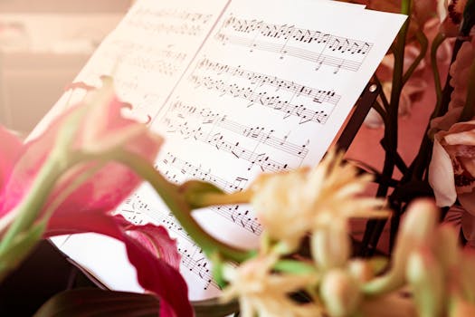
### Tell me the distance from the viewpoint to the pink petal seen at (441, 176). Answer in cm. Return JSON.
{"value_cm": 86.5}

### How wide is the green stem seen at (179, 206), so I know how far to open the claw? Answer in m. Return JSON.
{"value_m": 0.009}

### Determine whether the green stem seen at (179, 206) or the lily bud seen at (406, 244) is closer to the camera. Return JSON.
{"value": "lily bud"}

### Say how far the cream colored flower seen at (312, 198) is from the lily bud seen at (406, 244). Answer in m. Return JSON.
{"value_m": 0.048}

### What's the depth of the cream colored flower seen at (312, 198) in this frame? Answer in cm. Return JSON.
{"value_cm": 44.0}

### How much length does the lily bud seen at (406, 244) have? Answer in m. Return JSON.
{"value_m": 0.048}

